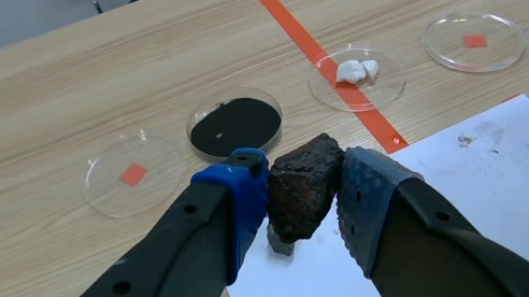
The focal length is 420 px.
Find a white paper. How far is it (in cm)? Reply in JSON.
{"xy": [515, 173], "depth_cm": 32.0}
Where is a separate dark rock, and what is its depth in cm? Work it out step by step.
Location: (305, 175)
Edges: (270, 173), (331, 200)
Apparent size = sqrt((331 - 270)^2 + (200 - 173)^2) = 67 px
Actual size ≈ 2.3 cm
Depth = focal length * actual size / apparent size = 420 * 2.3 / 67 = 14.4 cm
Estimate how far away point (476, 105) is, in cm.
36.8
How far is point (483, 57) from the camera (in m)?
0.404
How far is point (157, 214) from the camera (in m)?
0.343
